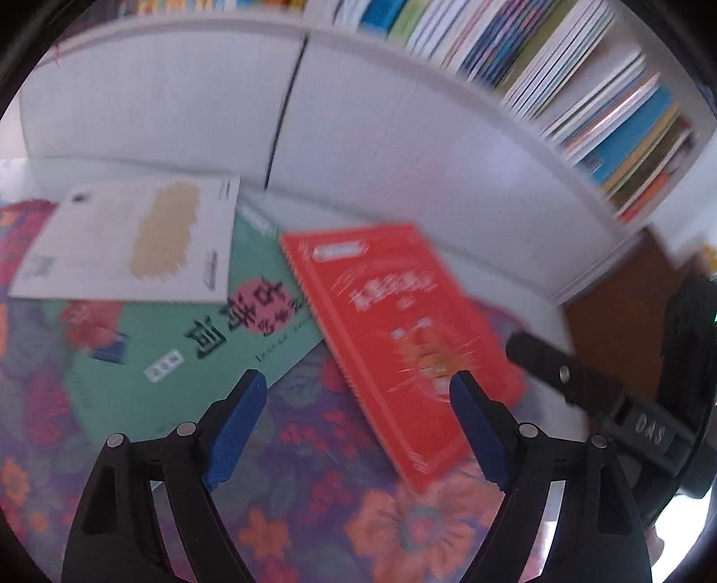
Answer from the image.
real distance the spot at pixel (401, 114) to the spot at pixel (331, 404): 23.7 centimeters.
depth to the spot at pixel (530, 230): 28.7 centimeters.
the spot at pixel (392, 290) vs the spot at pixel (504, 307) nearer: The spot at pixel (392, 290).
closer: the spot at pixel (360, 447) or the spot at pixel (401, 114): The spot at pixel (360, 447).
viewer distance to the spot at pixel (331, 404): 16.8 centimeters.
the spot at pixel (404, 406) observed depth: 18.0 centimeters.
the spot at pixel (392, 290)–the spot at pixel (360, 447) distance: 12.9 centimeters.
